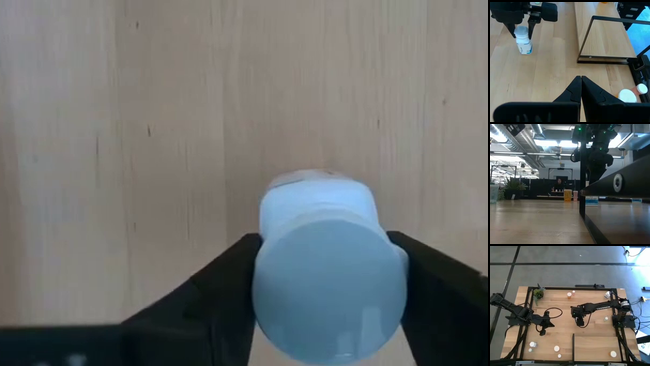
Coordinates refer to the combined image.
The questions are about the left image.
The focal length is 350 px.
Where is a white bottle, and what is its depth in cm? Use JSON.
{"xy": [326, 280], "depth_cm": 8.5}
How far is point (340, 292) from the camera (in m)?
0.085
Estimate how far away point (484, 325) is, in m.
0.061
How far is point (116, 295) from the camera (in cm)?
16.9
